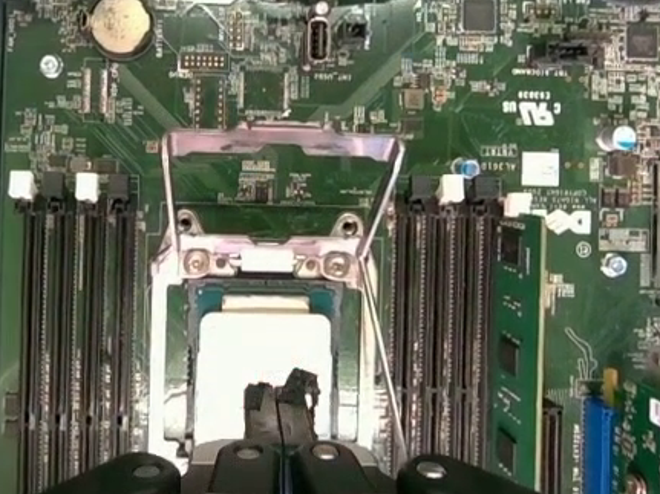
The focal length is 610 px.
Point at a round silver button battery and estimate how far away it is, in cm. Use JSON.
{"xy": [118, 22], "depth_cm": 20.2}
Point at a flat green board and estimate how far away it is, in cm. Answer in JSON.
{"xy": [212, 14], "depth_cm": 20.8}
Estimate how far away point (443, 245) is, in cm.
20.5
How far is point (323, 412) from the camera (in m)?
0.198
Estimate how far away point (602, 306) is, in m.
0.210
